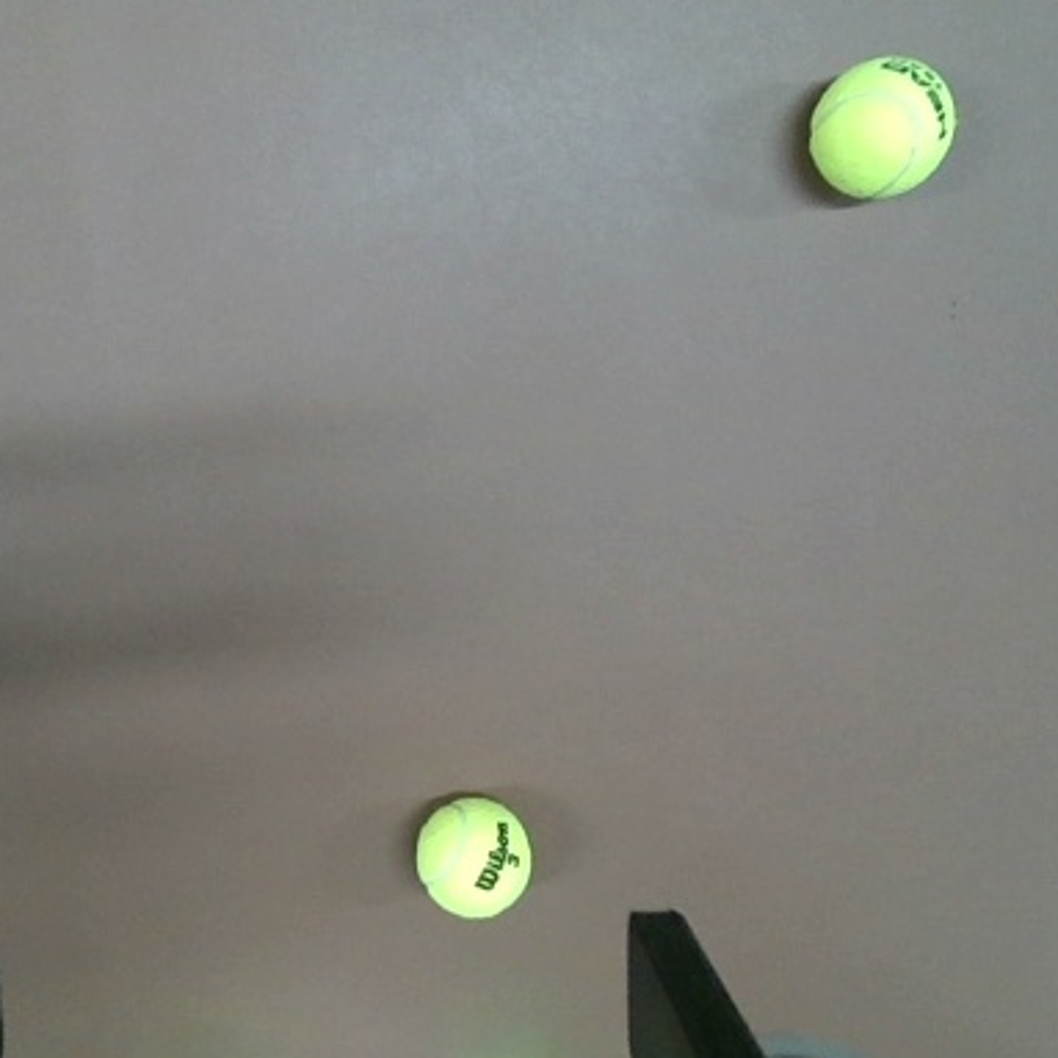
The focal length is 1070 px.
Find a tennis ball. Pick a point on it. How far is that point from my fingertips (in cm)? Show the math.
Where the fingertips would meet: pixel (314, 929), depth ≈ 16.4 cm
Tennis ball: pixel (885, 120), depth ≈ 50.5 cm
Forward = object depth − fingertip depth = 50.5 − 16.4 = 34.1 cm
Right of the fingertips ≈ 24.9 cm
Down from the fingertips ≈ -26.0 cm
Total distance = √(forward² + right² + down²) = √(34.1² + 24.9² + (-26.0)²) = 49.6 cm
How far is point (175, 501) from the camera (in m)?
0.60
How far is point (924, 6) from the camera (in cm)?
54.6
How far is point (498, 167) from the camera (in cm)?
56.1
